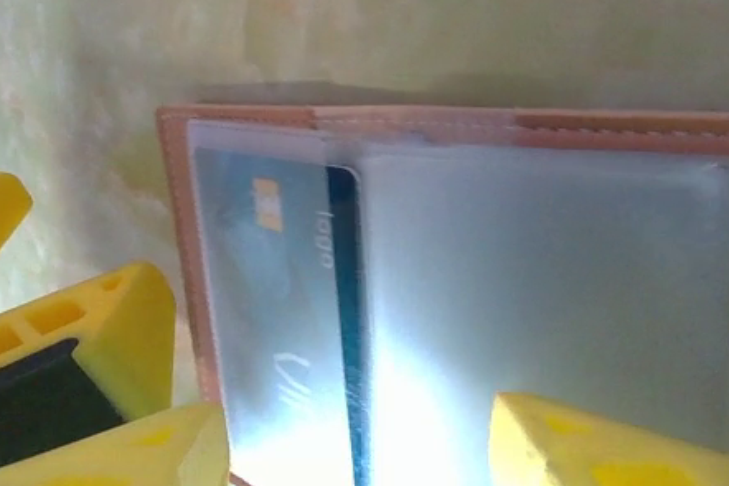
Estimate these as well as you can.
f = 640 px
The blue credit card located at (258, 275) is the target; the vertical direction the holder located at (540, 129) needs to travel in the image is down.
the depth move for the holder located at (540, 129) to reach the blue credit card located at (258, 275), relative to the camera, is farther
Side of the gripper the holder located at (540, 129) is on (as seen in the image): right
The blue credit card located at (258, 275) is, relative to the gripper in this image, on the left.
